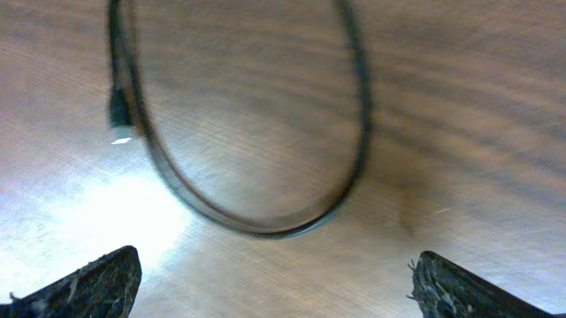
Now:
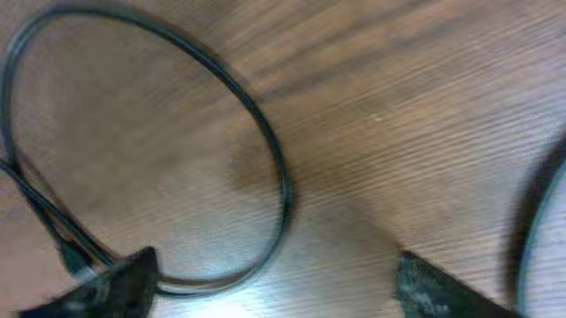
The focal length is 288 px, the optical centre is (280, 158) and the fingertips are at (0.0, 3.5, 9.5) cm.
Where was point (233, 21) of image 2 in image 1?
[416, 54]
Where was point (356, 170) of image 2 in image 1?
[400, 232]
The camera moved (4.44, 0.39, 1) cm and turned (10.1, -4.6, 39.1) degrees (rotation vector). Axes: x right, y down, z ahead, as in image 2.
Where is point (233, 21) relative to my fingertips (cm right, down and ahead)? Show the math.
In image 1: (416, 54)
Lens distortion: small
With the camera's turn undone = (416, 54) rotated by (-10.1, 4.6, -39.1) degrees = (355, 37)
Disparity in x = 355 - 233 = 122 px
Pixels from centre = 355 - 280 = 75 px
Depth = (focal length × move right - pixels from centre × move ahead) / disparity = (288 × 4.44 - 75 × 1) / 122 = (1278.72 - 75) / 122 = 1203.72 / 122 = 9.9 cm
Right of the camera = (x - centre x) × depth / focal length = (233 - 280) × 9.9 / 288 = -1.6 cm
Down from the camera = (y - centre y) × depth / focal length = (21 - 158) × 9.9 / 288 = -4.7 cm
From the fingertips = (right, down, depth) - fingertips = (-1.6, -4.7, 9.9) - (0.0, 3.5, 9.5) = (-1.6, -8.2, 0.4) cm
Between the fingers? no
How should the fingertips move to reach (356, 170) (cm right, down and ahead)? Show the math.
In image 1: (400, 232)
Lens distortion: small
With the camera's turn undone = (400, 232) rotated by (-10.1, 4.6, -39.1) degrees = (470, 179)
Disparity in x = 470 - 356 = 114 px
Pixels from centre = 470 - 280 = 190 px
Depth = (focal length × move right - pixels from centre × move ahead) / disparity = (288 × 4.44 - 190 × 1) / 114 = (1278.72 - 190) / 114 = 1088.72 / 114 = 9.6 cm
Right of the camera = (x - centre x) × depth / focal length = (356 - 280) × 9.6 / 288 = 2.5 cm
Down from the camera = (y - centre y) × depth / focal length = (170 - 158) × 9.6 / 288 = 0.4 cm
From the fingertips = (right, down, depth) - fingertips = (2.5, 0.4, 9.6) - (0.0, 3.5, 9.5) = (2.5, -3.1, 0.1) cm
Between the fingers? no
